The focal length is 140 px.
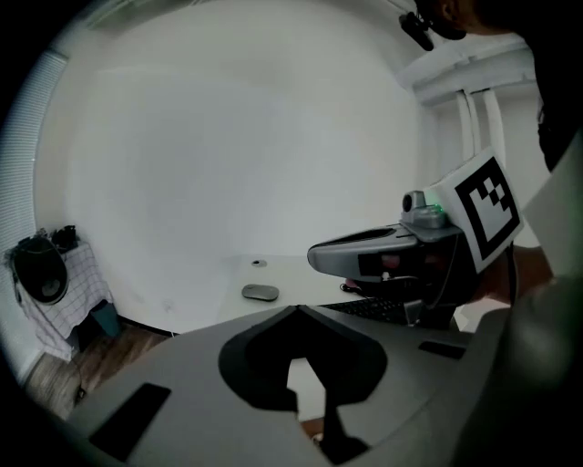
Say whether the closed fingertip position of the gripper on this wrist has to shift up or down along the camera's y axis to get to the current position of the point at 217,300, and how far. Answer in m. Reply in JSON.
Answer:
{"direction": "down", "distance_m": 0.323}

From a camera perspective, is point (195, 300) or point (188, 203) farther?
point (195, 300)

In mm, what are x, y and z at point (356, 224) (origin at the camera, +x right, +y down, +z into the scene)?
(343, -52, 704)

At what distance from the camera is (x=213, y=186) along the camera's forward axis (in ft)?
1.73

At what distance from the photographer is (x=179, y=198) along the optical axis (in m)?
0.51

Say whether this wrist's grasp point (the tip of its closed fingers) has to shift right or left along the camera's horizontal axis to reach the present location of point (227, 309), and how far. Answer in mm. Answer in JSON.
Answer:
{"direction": "left", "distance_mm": 182}

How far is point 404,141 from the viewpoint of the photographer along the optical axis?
0.61m

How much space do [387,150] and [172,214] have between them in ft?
3.80

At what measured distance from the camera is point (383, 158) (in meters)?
0.62

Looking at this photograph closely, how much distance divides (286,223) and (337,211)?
0.26m

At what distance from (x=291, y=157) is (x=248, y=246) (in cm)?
44.9

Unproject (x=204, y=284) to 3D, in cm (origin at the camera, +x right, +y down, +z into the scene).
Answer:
(-47.3, 26.6, 63.9)

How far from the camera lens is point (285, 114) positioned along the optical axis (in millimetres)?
492

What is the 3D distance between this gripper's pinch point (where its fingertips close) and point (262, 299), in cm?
30.2

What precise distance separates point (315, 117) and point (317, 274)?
69.9 cm

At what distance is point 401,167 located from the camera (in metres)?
0.65

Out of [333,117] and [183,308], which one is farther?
[183,308]

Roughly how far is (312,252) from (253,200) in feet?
1.62

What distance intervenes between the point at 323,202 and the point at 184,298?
943 mm

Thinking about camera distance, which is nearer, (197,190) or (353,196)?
(197,190)

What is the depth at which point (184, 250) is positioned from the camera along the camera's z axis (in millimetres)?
574

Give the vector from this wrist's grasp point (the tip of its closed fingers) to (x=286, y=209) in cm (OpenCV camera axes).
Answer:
(-3.8, -16.7, 50.3)

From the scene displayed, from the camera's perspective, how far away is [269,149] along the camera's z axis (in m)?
0.53

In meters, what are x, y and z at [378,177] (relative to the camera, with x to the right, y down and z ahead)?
(0.464, -0.311, 0.648)

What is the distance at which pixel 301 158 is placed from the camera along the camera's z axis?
56.1 cm
